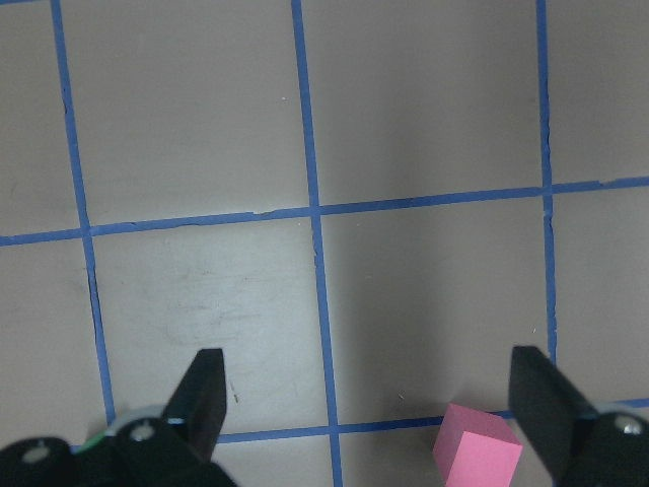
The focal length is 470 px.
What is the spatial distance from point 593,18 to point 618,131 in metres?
0.114

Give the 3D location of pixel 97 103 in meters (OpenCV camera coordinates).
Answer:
(-0.234, -0.138, 0.473)

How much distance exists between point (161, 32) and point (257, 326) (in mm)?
309

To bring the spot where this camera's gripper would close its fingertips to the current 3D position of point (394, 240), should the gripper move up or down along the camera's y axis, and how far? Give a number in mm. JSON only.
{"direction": "up", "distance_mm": 39}

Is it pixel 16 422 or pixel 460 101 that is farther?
pixel 16 422

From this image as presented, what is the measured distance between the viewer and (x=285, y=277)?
492mm

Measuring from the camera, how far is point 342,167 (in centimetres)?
48.0

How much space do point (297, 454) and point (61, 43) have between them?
48.6 centimetres

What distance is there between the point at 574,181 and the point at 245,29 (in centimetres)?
36.3

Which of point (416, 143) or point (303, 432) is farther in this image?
point (303, 432)

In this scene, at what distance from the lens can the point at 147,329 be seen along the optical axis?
0.497 metres

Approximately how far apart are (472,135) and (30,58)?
446 mm

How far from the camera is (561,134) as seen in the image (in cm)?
47.8

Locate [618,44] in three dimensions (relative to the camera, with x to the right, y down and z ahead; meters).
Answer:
(0.284, -0.196, 0.469)

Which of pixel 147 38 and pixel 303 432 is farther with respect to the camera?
pixel 303 432

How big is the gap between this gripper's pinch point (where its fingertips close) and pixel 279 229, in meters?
0.338

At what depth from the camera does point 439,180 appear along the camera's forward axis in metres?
0.482

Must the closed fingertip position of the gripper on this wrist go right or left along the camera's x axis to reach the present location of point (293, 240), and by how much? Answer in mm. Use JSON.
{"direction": "left", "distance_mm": 52}

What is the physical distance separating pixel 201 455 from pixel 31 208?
470 mm

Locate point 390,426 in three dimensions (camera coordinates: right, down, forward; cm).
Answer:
(6.3, 19.9, 50.9)

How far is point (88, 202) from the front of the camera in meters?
0.483

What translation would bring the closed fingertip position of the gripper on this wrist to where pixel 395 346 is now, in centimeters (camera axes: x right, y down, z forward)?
(5.5, 7.2, 34.1)

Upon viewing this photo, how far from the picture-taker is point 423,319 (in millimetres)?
497

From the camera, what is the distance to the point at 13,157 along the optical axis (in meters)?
0.478

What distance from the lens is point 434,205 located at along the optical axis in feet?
1.590
